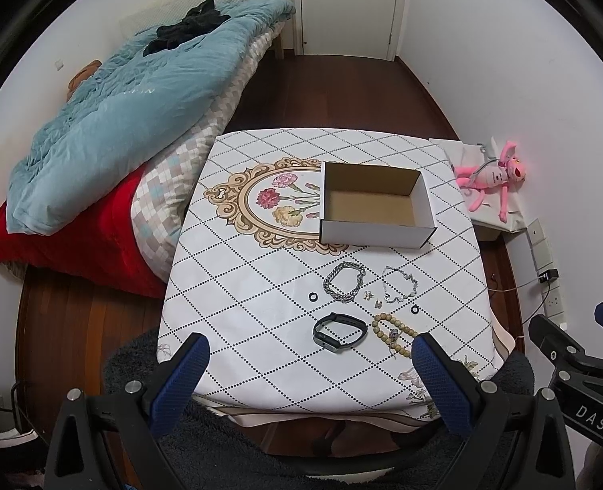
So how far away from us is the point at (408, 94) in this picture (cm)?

144.0 cm

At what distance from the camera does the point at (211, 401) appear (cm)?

29.7 cm

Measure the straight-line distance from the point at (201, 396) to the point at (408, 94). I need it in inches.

78.4 in

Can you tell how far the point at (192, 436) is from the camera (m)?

0.236 m

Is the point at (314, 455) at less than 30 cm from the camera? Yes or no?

No

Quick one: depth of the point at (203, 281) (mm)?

382 mm

